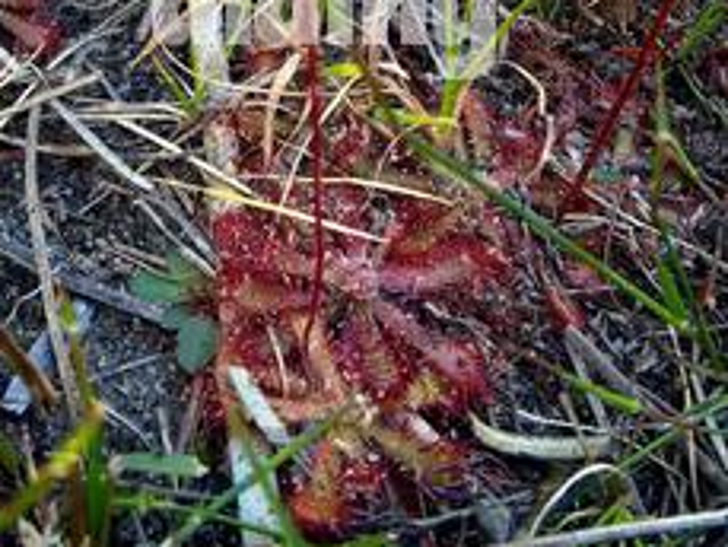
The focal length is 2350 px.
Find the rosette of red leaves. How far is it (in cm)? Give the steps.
Position in the image: (386, 310)
Edge pixels: (297, 519), (478, 96)
Span in pixels = √((478 − 297)² + (519 − 96)²) = 460 px
True span ≈ 4.2 cm
Distance from the camera = focal length × true span ÷ span in pixels = 2350 × 4.2 ÷ 460 = 21.5 cm
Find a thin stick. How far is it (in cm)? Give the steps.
Position in the image: (46, 268)
Edge pixels: (33, 106), (74, 418)
Span in pixels = √((74 − 33)² + (418 − 106)²) = 315 px
True span ≈ 2.8 cm
Distance from the camera = focal length × true span ÷ span in pixels = 2350 × 2.8 ÷ 315 = 20.9 cm
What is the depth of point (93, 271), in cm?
21.5
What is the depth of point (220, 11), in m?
0.23
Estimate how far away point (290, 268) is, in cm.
21.5
